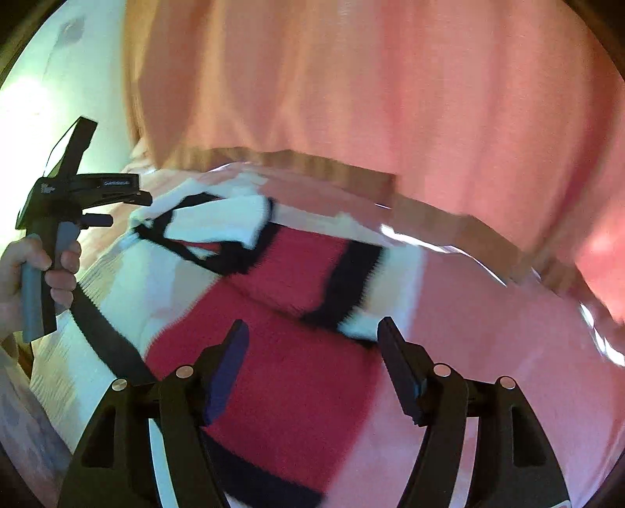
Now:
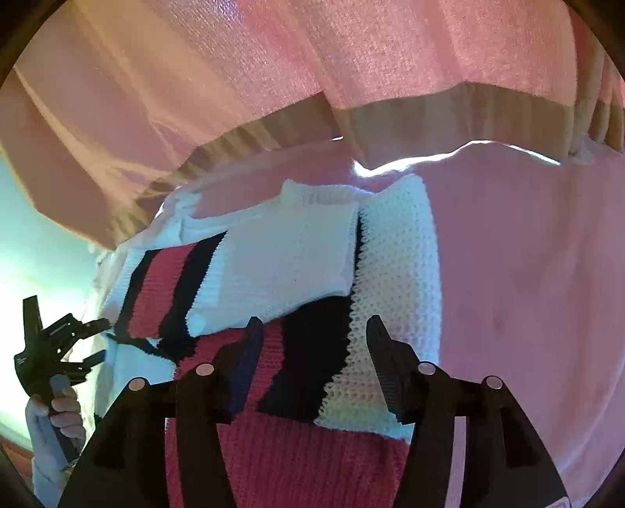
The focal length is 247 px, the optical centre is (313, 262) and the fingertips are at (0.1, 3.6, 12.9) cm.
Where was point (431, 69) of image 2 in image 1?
[457, 200]
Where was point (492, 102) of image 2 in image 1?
[480, 233]
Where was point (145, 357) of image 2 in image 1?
[179, 263]
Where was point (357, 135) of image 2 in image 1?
[397, 211]
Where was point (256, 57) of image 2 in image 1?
[376, 132]
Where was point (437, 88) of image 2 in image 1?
[454, 211]
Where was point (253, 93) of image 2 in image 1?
[357, 149]
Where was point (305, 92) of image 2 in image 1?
[386, 169]
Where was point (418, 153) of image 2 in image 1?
[422, 239]
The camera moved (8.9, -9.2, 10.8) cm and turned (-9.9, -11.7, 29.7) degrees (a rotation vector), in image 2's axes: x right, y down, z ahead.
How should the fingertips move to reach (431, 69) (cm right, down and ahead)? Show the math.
Same point in image 1: (457, 200)
Lens distortion: too large to triangulate
Depth by eye ≈ 12.9 cm
Right of the camera ≈ 9.1 cm
Down from the camera ≈ -14.9 cm
Offset = (right, down, depth) - fingertips = (9.1, -14.9, 12.9) - (0.1, 3.6, 12.9) = (9.0, -18.5, 0.0) cm
Is that point where the fingertips would close? no
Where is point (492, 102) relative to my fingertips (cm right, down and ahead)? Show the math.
Same point in image 1: (480, 233)
Lens distortion: too large to triangulate
Depth by eye ≈ 13.8 cm
Right of the camera ≈ 15.9 cm
Down from the camera ≈ -14.1 cm
Offset = (right, down, depth) - fingertips = (15.9, -14.1, 13.8) - (0.1, 3.6, 12.9) = (15.8, -17.7, 0.9) cm
Is that point where the fingertips would close? no
